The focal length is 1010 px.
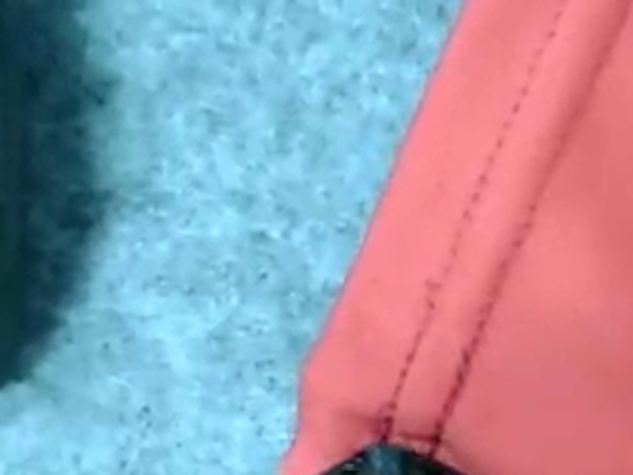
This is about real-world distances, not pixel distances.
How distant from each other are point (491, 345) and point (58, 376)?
5.3cm

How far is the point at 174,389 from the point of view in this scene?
0.13 m

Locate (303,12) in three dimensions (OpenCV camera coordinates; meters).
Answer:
(-0.001, -0.027, 0.125)

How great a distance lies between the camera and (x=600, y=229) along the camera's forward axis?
0.12m

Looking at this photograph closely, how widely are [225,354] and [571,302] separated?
4.3 cm

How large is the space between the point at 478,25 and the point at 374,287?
0.110ft

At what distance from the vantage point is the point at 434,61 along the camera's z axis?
0.408 ft

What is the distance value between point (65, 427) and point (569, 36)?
77 mm

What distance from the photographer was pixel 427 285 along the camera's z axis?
0.12 m

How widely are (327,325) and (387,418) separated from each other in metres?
0.01

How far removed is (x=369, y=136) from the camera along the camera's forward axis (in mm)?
125

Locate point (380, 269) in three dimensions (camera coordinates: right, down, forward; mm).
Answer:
(8, 4, 124)

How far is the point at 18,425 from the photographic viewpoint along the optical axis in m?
0.13

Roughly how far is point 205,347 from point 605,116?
56 millimetres

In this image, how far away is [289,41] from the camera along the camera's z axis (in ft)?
0.41

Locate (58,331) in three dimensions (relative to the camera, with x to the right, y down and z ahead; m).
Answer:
(-0.031, 0.012, 0.128)

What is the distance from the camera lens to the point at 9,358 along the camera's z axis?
0.12 meters

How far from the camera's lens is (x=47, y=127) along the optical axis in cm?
12.7
